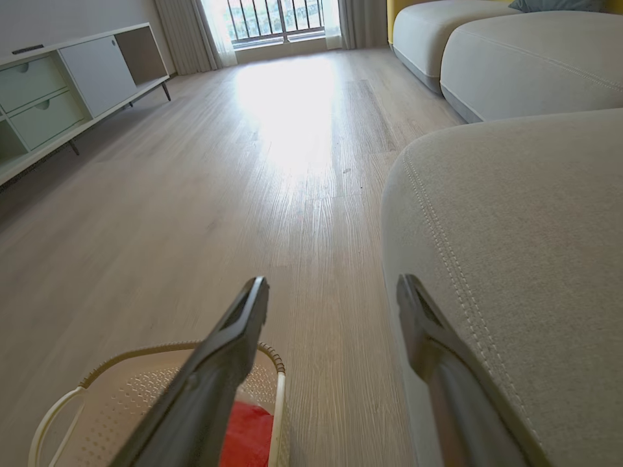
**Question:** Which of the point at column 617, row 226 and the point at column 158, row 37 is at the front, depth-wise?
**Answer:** the point at column 617, row 226

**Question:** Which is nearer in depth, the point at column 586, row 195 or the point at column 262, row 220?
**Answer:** the point at column 586, row 195

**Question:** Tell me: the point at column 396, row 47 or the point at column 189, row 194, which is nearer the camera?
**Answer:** the point at column 189, row 194

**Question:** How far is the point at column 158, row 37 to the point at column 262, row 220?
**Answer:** 286.7 centimeters

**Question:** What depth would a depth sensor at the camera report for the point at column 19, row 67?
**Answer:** 125.2 centimeters

